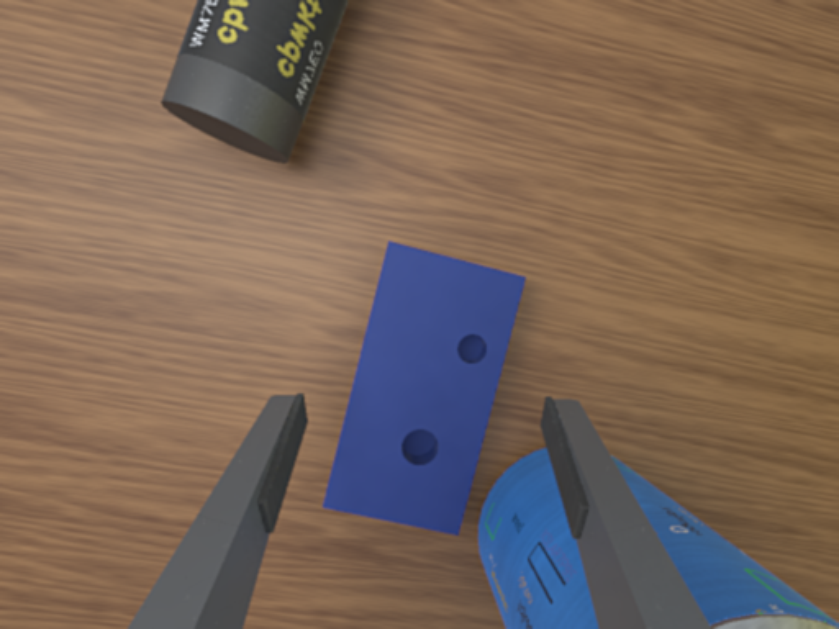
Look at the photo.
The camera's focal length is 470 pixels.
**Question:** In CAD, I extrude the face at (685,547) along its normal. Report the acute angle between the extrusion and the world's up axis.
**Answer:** 90 deg

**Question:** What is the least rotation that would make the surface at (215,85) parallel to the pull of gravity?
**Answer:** 90 deg

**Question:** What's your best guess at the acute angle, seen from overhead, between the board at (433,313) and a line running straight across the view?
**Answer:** 76 deg

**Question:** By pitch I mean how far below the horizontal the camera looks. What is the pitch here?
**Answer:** 84 deg

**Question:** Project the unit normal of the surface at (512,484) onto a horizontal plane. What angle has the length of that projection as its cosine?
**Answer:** 0 deg

